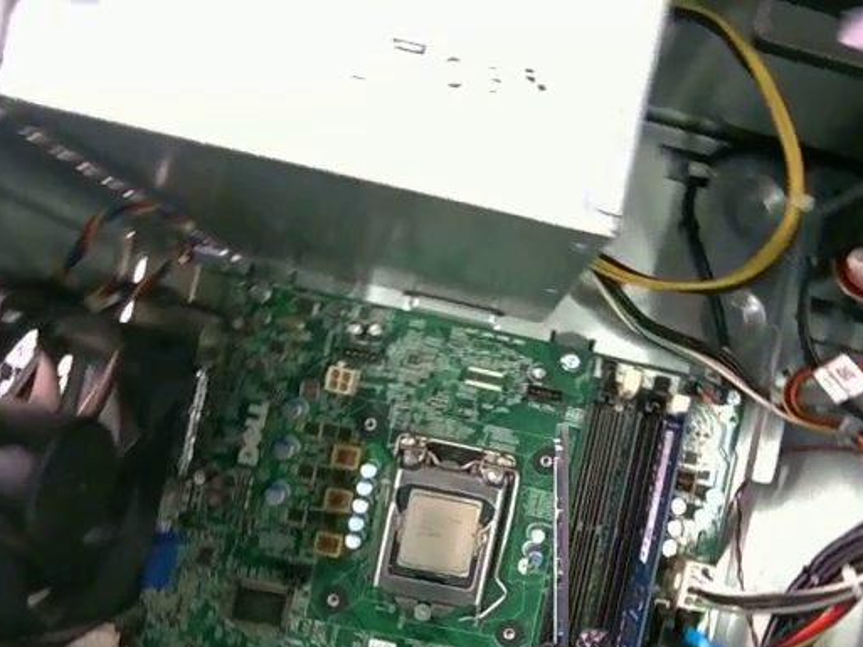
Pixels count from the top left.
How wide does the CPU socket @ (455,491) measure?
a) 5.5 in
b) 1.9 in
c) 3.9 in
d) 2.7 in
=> b
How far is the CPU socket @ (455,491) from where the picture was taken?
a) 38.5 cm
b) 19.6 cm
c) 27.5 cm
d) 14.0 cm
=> c
